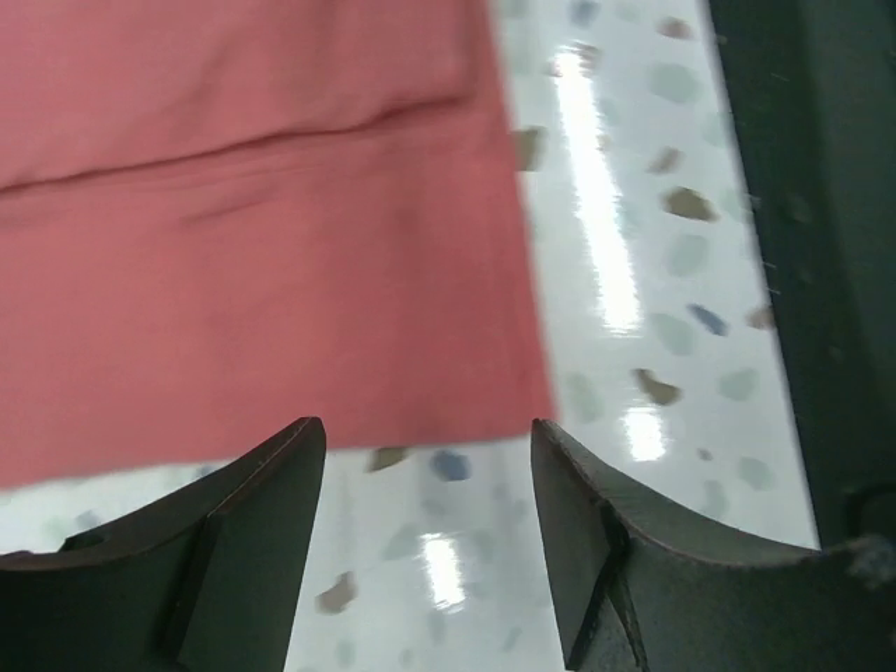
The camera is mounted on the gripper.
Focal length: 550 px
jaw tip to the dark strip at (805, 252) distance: 167 millimetres
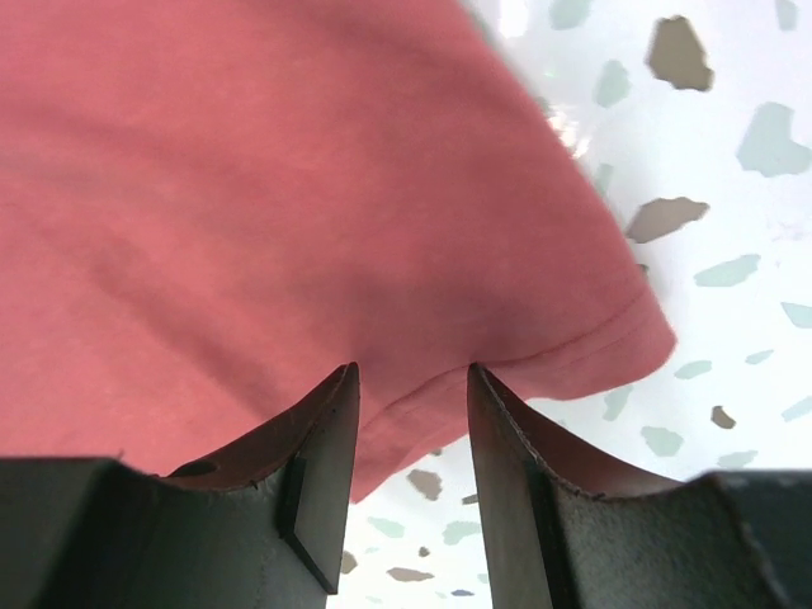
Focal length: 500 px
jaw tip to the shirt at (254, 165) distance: 72 millimetres
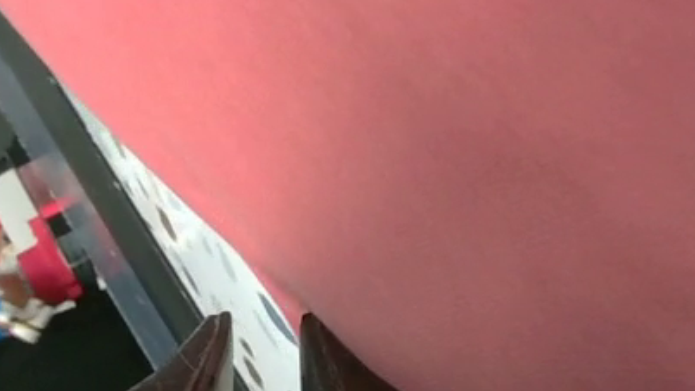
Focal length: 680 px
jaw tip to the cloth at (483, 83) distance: 91 millimetres
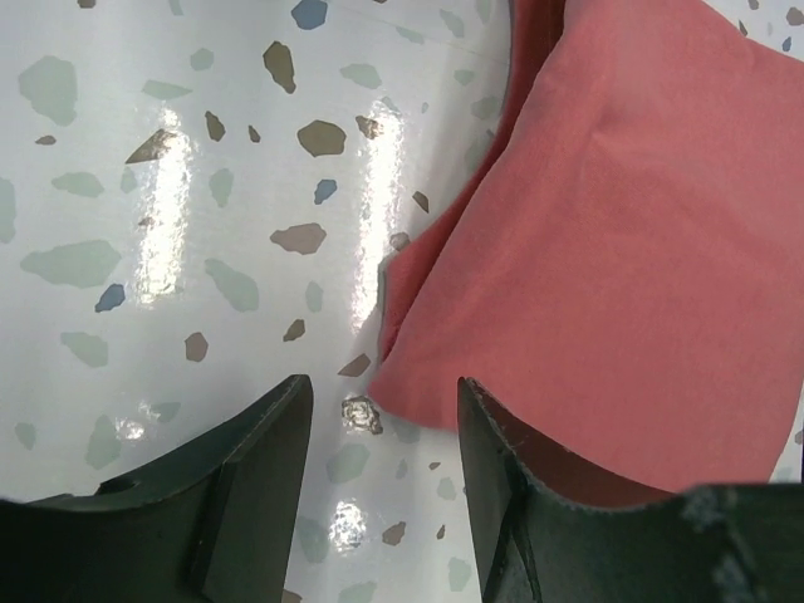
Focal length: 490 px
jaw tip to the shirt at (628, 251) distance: 131 millimetres
